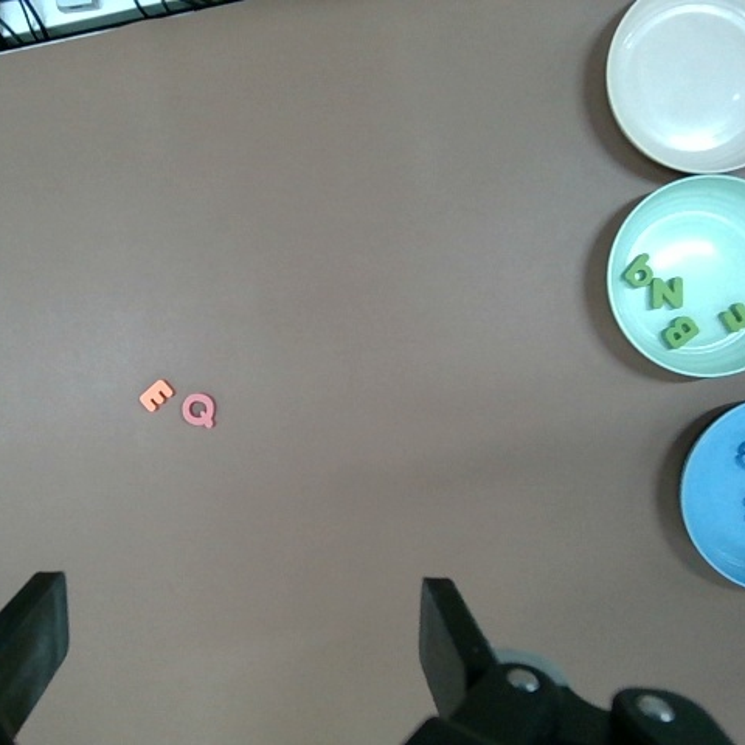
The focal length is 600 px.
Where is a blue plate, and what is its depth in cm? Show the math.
Pixel: (728, 480)
Edge pixels: (727, 412), (727, 578)
Apparent size = 578 - 412 = 166 px
Actual size ≈ 16.6 cm
Depth = focal length · actual size / apparent size = 600 · 16.6 / 166 = 60.0 cm
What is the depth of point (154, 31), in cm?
62.2
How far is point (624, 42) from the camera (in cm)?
60.0
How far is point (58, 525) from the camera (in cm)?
63.4
